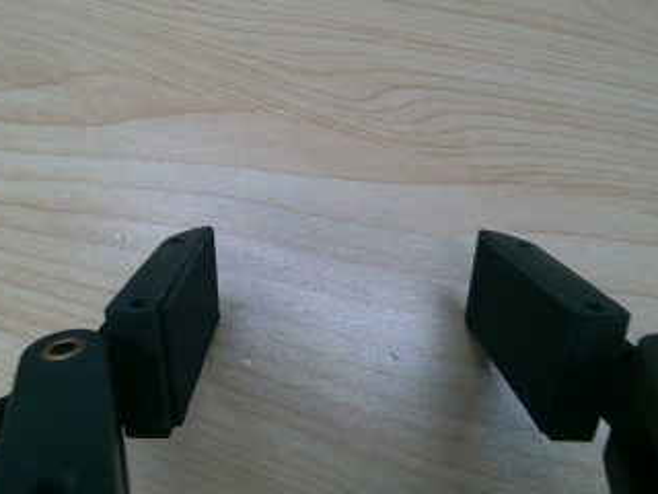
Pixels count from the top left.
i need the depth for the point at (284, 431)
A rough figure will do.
approx. 10 cm
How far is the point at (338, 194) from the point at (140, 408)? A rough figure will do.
approx. 8 cm
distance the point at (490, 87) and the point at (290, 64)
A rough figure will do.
approx. 7 cm
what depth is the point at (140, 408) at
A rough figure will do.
approx. 7 cm
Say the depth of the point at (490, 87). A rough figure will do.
approx. 15 cm
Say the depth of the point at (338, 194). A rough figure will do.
approx. 13 cm
